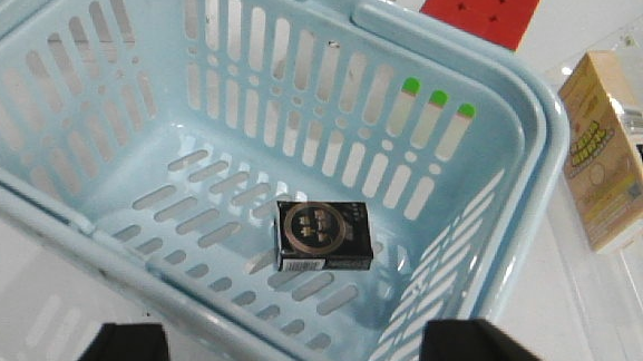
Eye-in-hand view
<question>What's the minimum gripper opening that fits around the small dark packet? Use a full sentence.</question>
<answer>The small dark packet has a width of 74 mm.</answer>
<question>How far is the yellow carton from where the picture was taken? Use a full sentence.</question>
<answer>The distance from the camera to the yellow carton is 444 mm.</answer>
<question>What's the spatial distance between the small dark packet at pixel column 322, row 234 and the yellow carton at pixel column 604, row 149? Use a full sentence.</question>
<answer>As the crow flies, the small dark packet to the yellow carton is 239 mm.</answer>
